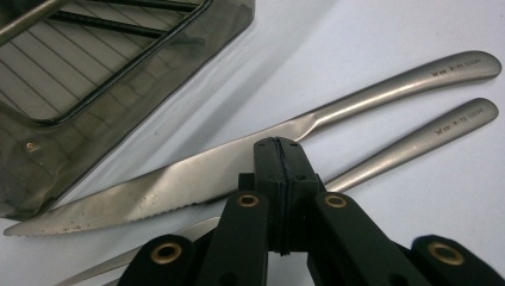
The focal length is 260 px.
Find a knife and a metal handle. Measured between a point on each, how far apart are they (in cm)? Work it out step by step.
Knife: at (197, 180), depth: about 10.9 cm
Metal handle: at (465, 118), depth: about 12.2 cm
Difference across the image: about 12.8 cm
Depth difference = 12.2 - 10.9 = 1.3 cm
Distance = sqrt(difference across the image^2 + depth difference^2) = sqrt(12.8^2 + 1.3^2) = 12.9 cm
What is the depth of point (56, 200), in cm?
10.7
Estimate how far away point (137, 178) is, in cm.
11.0
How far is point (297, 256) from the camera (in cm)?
9.6
